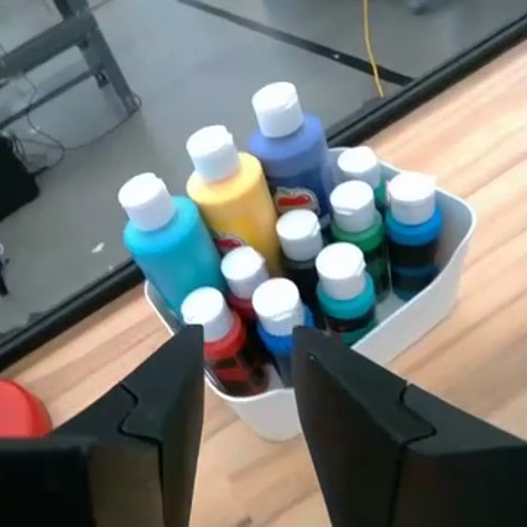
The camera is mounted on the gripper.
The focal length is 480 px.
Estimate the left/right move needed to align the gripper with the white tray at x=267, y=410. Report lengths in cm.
Probably 2.4 cm to the right.
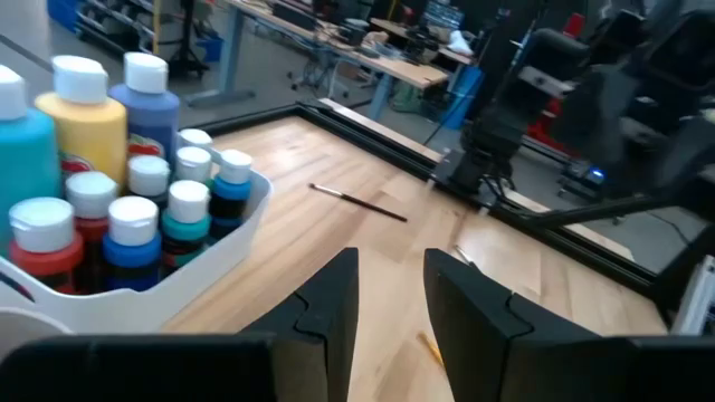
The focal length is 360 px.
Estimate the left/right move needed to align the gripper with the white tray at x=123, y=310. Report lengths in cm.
Probably 15.8 cm to the left.
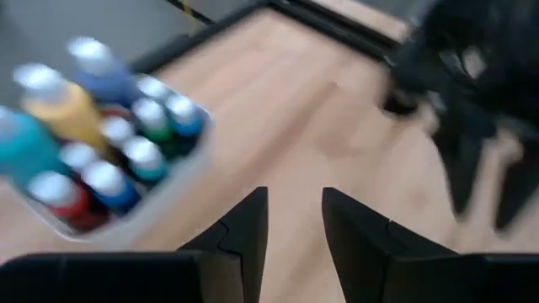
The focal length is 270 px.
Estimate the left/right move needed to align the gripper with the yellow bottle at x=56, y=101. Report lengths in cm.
Probably 21.0 cm to the left.
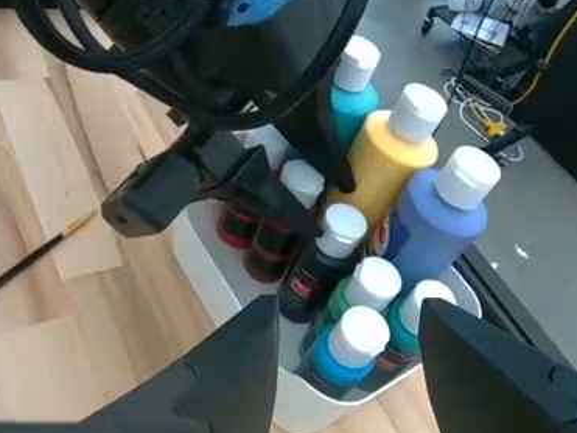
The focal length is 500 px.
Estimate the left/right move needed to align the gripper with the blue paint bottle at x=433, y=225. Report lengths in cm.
Probably 5.5 cm to the right.
